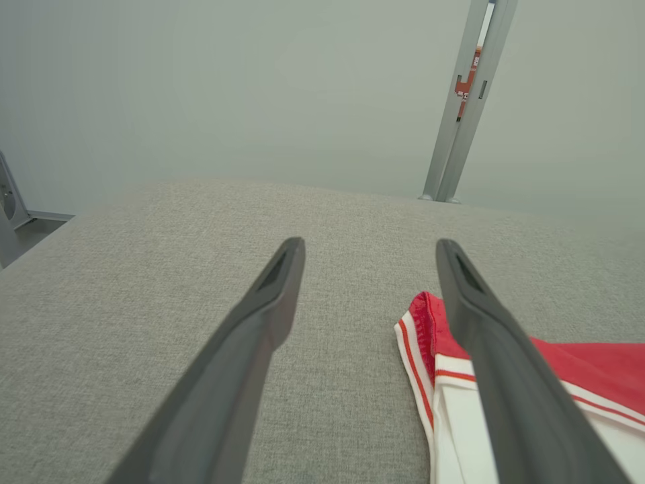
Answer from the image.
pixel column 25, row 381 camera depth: 8 inches.
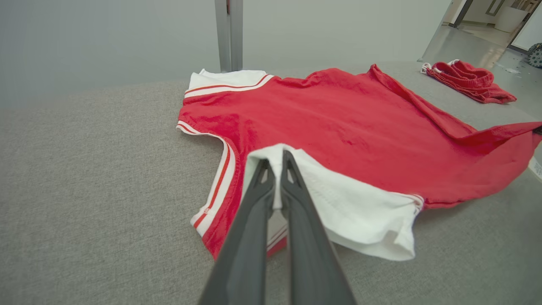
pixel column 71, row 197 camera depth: 7 inches.
